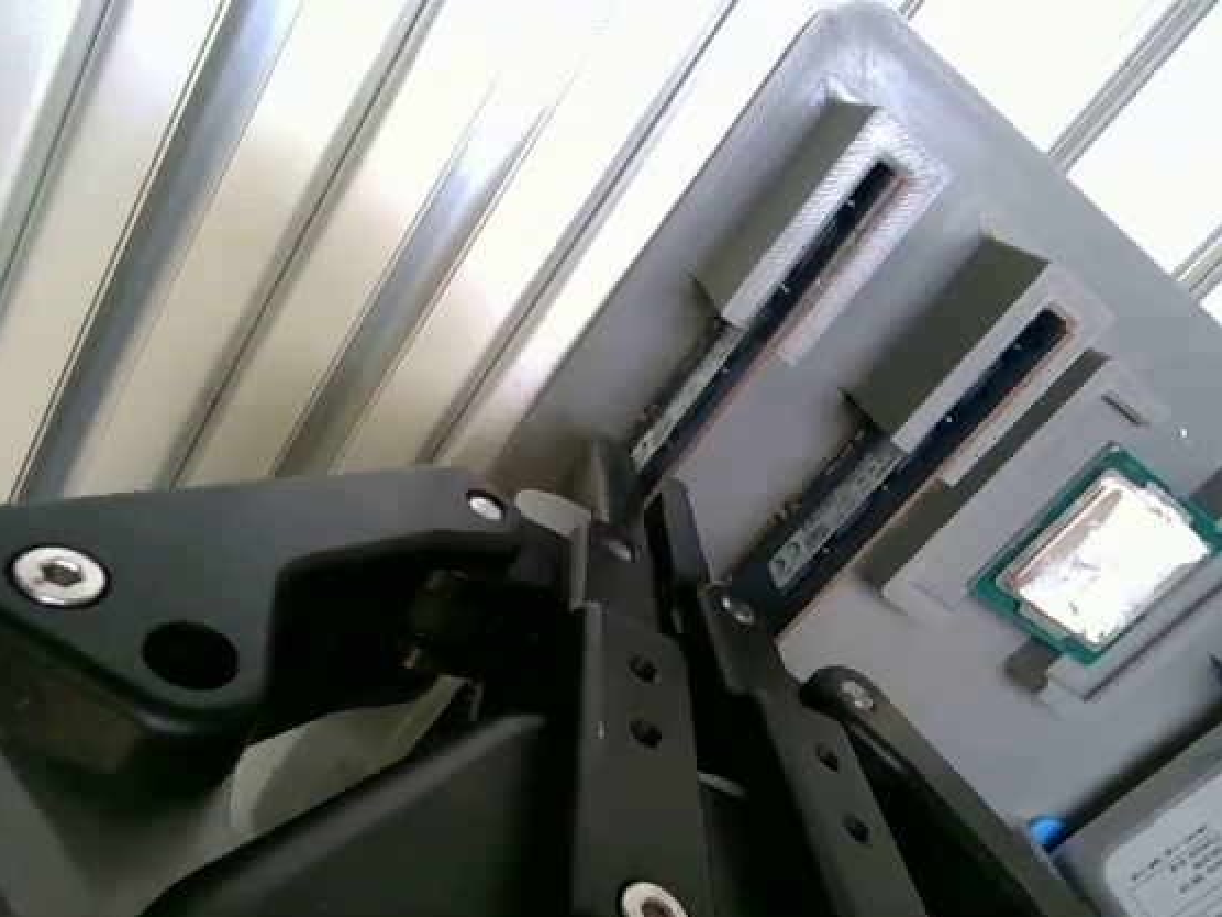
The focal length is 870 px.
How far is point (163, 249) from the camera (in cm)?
14.9
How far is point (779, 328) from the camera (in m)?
0.130
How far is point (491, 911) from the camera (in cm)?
6.5
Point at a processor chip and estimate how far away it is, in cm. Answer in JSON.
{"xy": [1111, 548], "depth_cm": 16.4}
